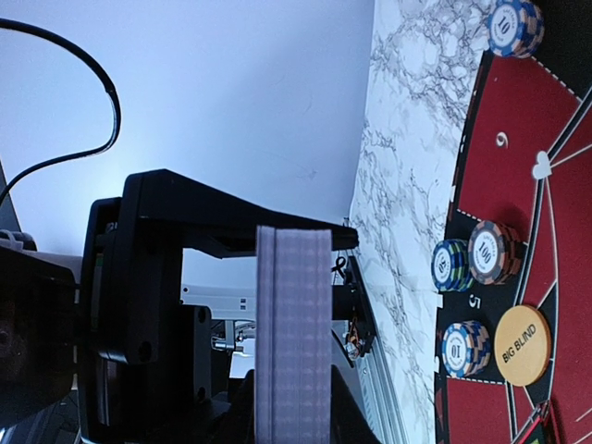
Can you tell how far the spot at pixel [360, 31] is from the camera? Reply in plain English. -> Looks like 50.1 centimeters.
Not the pixel distance, the real one: how far is the spot at pixel [120, 226] from the spot at pixel [411, 26]? Reply in plain English. -> Estimated: 38.1 centimeters.
What's nearer the camera in this picture, the spot at pixel [411, 26] or the spot at pixel [120, 226]? Reply in plain English. -> Should be the spot at pixel [120, 226].
How distant is the spot at pixel [360, 31] from the spot at pixel [501, 244]? Reply in plain English. -> Somewhere around 49.5 centimeters.
Range to the spot at pixel [501, 244]? Reply in plain English. -> About 15.6 centimeters.
Need to know the nearer one: the spot at pixel [486, 268] or the spot at pixel [68, 249]. Reply in plain English. -> The nearer one is the spot at pixel [486, 268].
Between the spot at pixel [516, 297] and the spot at pixel [486, 268], how far is it? Reply in plain English. -> About 2.8 centimeters.
